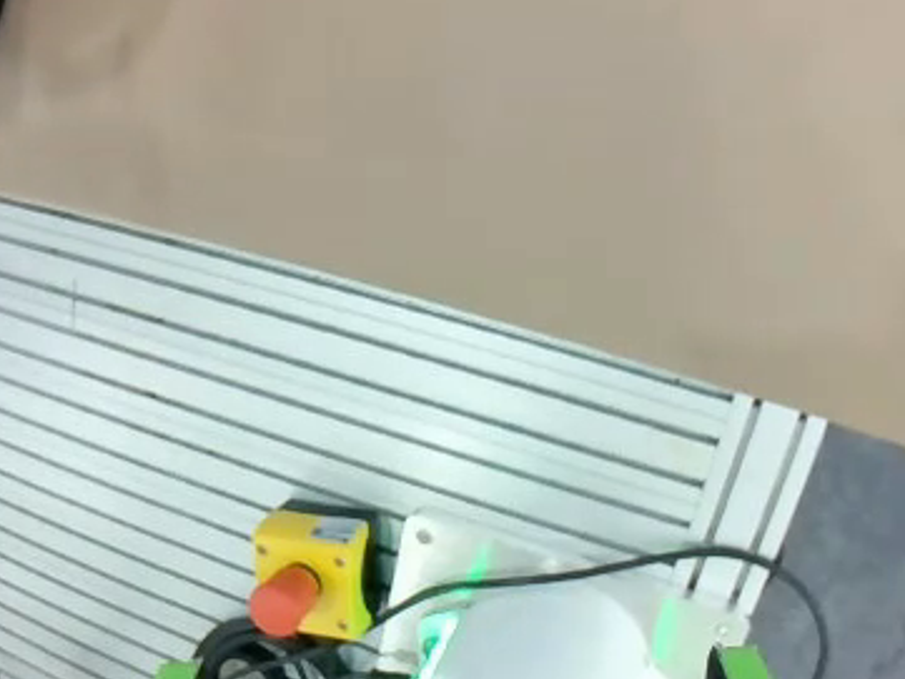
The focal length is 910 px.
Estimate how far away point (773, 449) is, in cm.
53.9
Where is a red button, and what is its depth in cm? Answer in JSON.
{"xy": [287, 597], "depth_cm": 56.6}
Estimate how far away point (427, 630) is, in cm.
62.3
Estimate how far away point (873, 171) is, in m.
0.346
